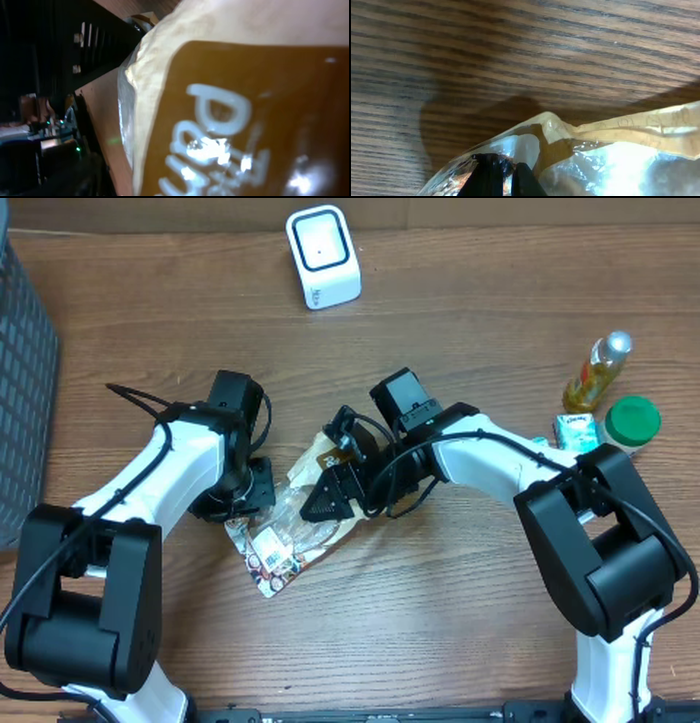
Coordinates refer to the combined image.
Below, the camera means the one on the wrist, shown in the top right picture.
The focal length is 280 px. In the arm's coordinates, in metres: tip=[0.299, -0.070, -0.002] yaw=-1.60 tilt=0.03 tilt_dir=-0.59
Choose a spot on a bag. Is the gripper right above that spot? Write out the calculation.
Bag: pixel (640, 179)
Going straight down, the gripper lands at: (501, 175)
Gap right in the picture ≈ 0.053 m
Gap up in the picture ≈ -0.008 m
Picture right, in the arm's axes = (cos(yaw), sin(yaw)) = (cos(-1.60), sin(-1.60)) = (-0.029, -1.000)
Picture up, in the arm's axes = (-sin(yaw), cos(yaw)) = (1.000, -0.029)
Move = gap right × picture right + gap up × picture up = 0.053 × (-0.029, -1.000) + (-0.008) × (1.000, -0.029) = (-0.010, -0.053) m
New position = tip + move = (0.299, -0.070) + (-0.010, -0.053) = (0.289, -0.123) m
Length of the move = √((-0.010)² + (-0.053)²) = 0.054 m
Lined up (within 0.02 m)? 0.054 ≥ 0.02, so no
